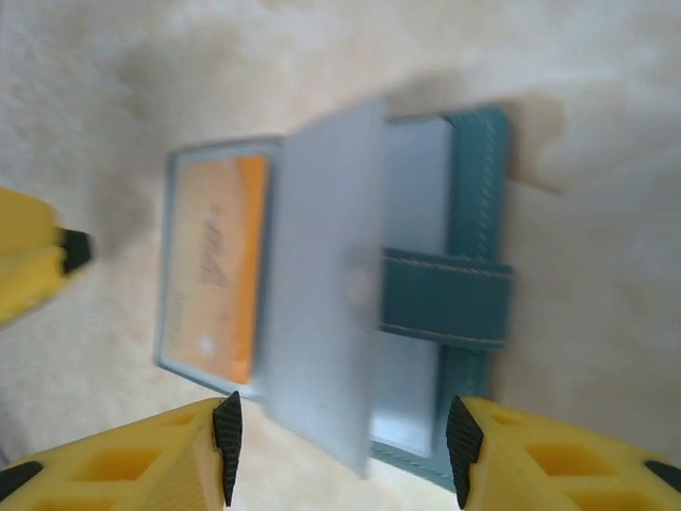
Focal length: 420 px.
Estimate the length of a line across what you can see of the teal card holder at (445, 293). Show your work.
Real span ≈ 10.4 cm
Opposite edges: (435, 482), (455, 113)
Apparent span = √((455 - 435)² + (482 - 113)²) = 370 px
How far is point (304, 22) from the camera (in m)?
0.161
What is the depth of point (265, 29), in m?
0.174
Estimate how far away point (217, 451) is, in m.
0.084
